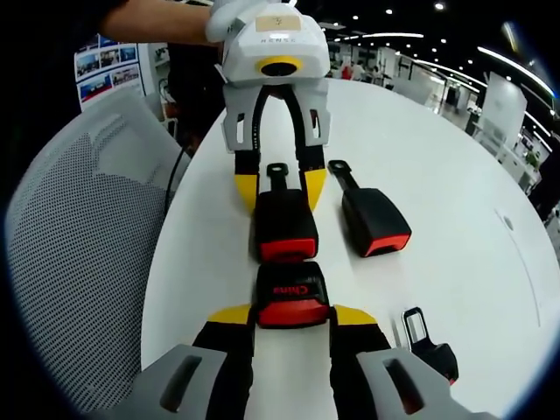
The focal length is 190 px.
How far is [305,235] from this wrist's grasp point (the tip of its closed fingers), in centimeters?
5.2

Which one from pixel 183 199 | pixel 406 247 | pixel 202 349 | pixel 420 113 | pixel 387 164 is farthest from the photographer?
pixel 420 113

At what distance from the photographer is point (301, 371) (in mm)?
99

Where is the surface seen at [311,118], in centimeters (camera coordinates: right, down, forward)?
(2.4, -9.3, 15.6)

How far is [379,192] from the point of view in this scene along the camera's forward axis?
0.596 feet

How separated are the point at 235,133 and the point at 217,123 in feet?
1.079

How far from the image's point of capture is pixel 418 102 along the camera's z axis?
849 millimetres

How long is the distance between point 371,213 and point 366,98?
0.751 metres

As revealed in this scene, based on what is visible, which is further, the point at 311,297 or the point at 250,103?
the point at 250,103

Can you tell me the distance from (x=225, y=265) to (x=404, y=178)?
0.904 ft

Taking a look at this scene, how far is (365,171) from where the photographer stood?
249mm

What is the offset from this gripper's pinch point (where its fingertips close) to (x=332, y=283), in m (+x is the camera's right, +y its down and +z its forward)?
(0.035, -0.006, 0.020)

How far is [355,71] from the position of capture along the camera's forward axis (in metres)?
3.798

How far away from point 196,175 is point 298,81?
19.8 cm

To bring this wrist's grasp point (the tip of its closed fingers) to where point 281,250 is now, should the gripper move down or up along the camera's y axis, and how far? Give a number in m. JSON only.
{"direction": "up", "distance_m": 0.036}

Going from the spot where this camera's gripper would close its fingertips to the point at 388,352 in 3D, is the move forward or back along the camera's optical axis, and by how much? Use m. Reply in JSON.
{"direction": "back", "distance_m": 0.075}

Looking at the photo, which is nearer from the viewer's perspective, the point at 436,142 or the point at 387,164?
the point at 387,164

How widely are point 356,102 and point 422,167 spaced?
0.435 m

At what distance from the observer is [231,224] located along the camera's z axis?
19.0 cm

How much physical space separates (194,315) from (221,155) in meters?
0.251

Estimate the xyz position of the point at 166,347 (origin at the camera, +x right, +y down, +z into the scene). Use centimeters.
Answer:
(-10.0, 11.0, 10.3)

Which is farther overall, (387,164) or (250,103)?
(387,164)

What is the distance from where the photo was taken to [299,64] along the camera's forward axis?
9.7 centimetres

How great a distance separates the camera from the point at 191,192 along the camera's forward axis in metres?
0.229

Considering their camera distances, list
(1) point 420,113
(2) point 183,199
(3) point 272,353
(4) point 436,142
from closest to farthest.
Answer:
(3) point 272,353 < (2) point 183,199 < (4) point 436,142 < (1) point 420,113

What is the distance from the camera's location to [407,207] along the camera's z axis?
7.90 inches

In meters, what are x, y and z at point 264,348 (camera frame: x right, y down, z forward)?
(-0.015, 0.097, 0.112)
